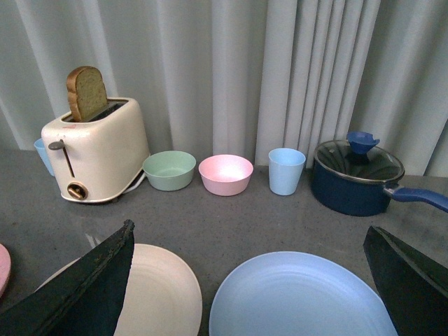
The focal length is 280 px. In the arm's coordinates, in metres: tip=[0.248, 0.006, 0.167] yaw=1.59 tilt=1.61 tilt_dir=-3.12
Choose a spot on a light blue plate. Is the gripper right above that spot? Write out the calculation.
Light blue plate: pixel (301, 298)
Where the gripper would land: below the picture
Offset right in the picture ≈ 0.089 m
Offset up in the picture ≈ 0.175 m
Picture right, in the arm's axes = (cos(yaw), sin(yaw)) = (cos(1.59), sin(1.59)) = (-0.019, 1.000)
Picture up, in the arm's axes = (-sin(yaw), cos(yaw)) = (-1.000, -0.019)
Move = offset right × picture right + offset up × picture up = 0.089 × (-0.019, 1.000) + 0.175 × (-1.000, -0.019) = (-0.177, 0.086) m
Goal = tip + move = (0.248, 0.006) + (-0.177, 0.086) = (0.071, 0.092) m
Distance to move = √((-0.177)² + 0.086²) = 0.197 m
Lined up (within 0.02 m)? 0.197 ≥ 0.02, so no
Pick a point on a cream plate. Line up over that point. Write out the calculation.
Cream plate: pixel (164, 298)
Where the gripper would land: below the picture
Offset right in the picture ≈ -0.095 m
Offset up in the picture ≈ 0.170 m
Picture right, in the arm's axes = (cos(yaw), sin(yaw)) = (cos(1.59), sin(1.59)) = (-0.019, 1.000)
Picture up, in the arm's axes = (-sin(yaw), cos(yaw)) = (-1.000, -0.019)
Move = offset right × picture right + offset up × picture up = -0.095 × (-0.019, 1.000) + 0.170 × (-1.000, -0.019) = (-0.168, -0.098) m
Goal = tip + move = (0.248, 0.006) + (-0.168, -0.098) = (0.080, -0.092) m
Distance to move = √((-0.168)² + (-0.098)²) = 0.194 m
Already lined up (within 0.02 m)? 0.194 ≥ 0.02, so no
